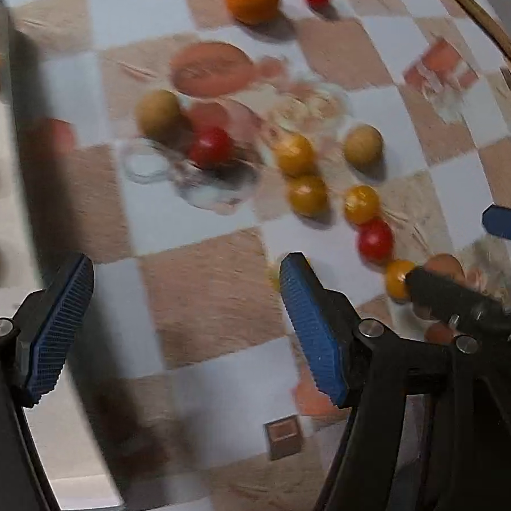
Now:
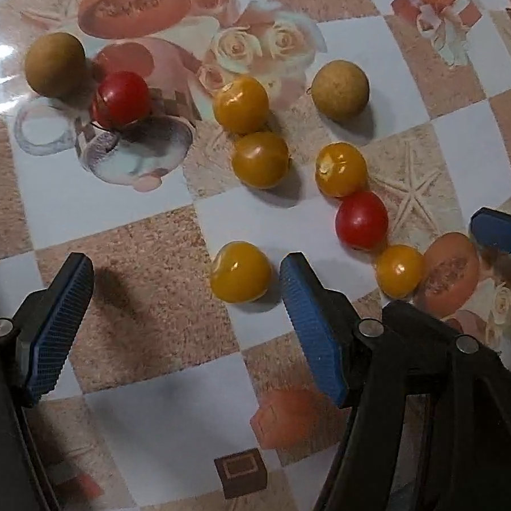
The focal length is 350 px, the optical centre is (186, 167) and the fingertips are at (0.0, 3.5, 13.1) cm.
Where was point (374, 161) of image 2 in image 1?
[384, 198]
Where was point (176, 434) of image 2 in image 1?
[235, 404]
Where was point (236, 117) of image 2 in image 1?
[289, 164]
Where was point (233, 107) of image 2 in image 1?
[287, 156]
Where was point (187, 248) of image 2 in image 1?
[253, 257]
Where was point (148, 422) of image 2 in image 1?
[214, 393]
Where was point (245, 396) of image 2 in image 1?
[289, 370]
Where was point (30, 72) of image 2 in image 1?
[142, 120]
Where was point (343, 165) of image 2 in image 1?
[363, 200]
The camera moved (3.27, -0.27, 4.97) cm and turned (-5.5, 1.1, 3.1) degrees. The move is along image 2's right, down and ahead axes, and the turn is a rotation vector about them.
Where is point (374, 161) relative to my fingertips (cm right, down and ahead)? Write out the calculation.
In image 1: (384, 198)
Lens distortion: too large to triangulate
Estimated depth ≈ 14.2 cm
Right of the camera ≈ 8.5 cm
Down from the camera ≈ -0.3 cm
From the fingertips = (right, down, depth) - fingertips = (8.5, -0.3, 14.2) - (0.0, 3.5, 13.1) = (8.5, -3.8, 1.1) cm
Would closing now pinch that exact spot? no
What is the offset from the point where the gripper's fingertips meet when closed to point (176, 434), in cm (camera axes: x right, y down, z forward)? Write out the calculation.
In image 1: (235, 404)
Lens distortion: too large to triangulate
Estimated depth ≈ 11.2 cm
Right of the camera ≈ -0.4 cm
Down from the camera ≈ 10.9 cm
From the fingertips = (right, down, depth) - fingertips = (-0.4, 10.9, 11.2) - (0.0, 3.5, 13.1) = (-0.4, 7.4, -1.9) cm
Would closing now pinch that exact spot? no
